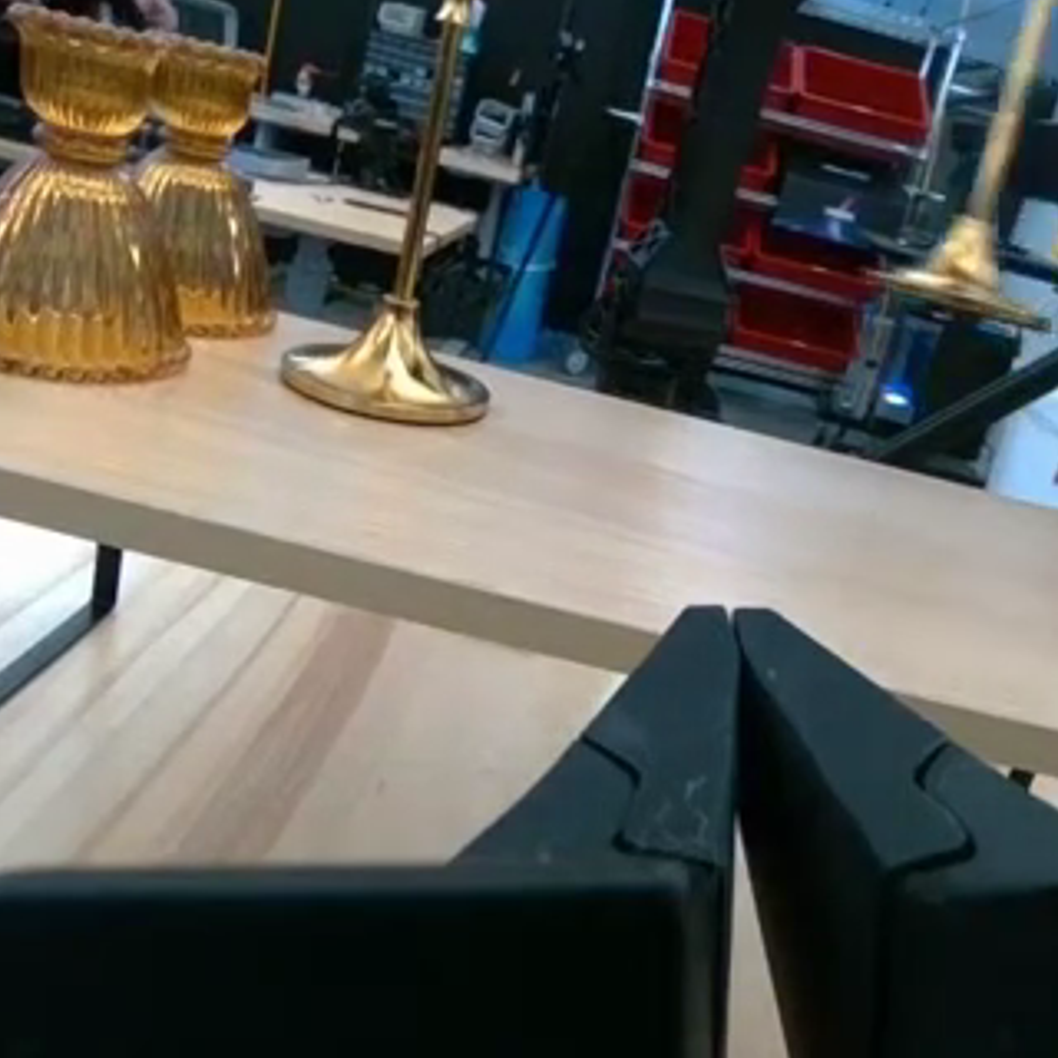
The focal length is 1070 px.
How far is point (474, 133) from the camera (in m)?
4.494
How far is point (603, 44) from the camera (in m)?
4.320
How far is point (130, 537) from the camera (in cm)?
22.9
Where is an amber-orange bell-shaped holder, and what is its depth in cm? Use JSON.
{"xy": [57, 299], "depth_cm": 28.6}
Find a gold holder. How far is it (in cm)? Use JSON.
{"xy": [206, 84], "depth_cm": 34.6}
